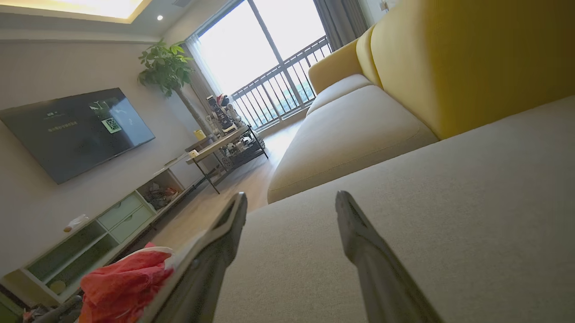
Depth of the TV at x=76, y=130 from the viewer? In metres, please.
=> ~2.14 m
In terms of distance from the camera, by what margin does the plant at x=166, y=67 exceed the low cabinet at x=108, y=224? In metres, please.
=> ~1.22 m
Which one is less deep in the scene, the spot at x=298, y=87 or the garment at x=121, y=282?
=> the garment at x=121, y=282
